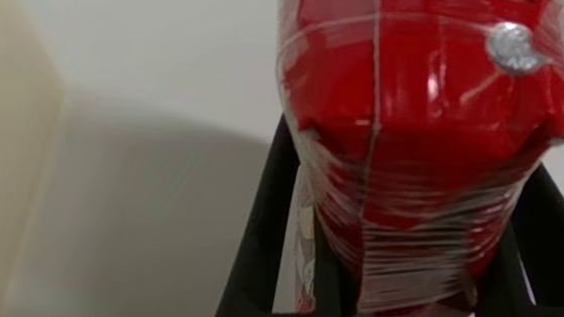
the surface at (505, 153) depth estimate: 5.9 centimetres
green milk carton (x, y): no green milk carton in view
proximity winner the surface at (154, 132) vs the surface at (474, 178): the surface at (474, 178)
